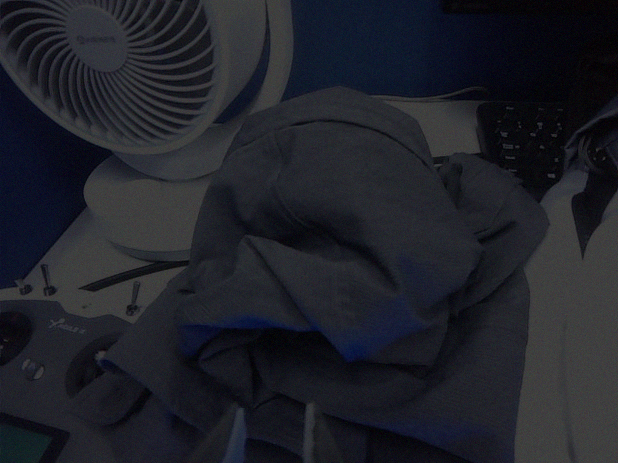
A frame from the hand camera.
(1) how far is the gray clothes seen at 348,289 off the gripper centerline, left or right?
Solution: 0.9 inches right
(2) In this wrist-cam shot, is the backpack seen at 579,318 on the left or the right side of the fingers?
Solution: Right
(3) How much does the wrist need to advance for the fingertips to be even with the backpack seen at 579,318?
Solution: 4.0 inches
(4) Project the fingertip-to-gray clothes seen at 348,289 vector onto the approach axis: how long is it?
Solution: 3.7 inches
